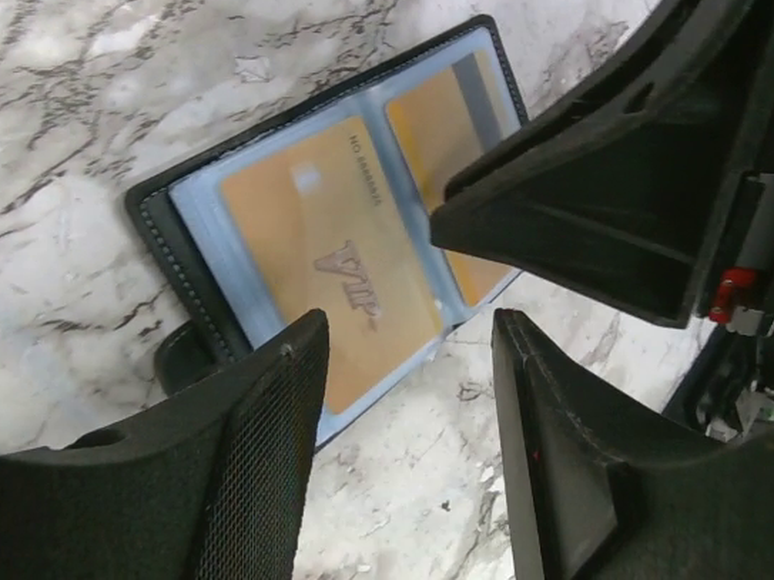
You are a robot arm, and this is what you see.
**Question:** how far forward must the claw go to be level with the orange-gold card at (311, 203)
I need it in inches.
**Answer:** 2.2 inches.

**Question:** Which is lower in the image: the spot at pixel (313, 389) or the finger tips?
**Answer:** The spot at pixel (313, 389).

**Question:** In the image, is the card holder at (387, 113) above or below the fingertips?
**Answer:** Above.

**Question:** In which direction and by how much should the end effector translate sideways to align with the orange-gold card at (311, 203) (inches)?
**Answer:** Left by 1.3 inches.

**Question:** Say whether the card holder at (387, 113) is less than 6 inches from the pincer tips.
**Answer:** Yes.

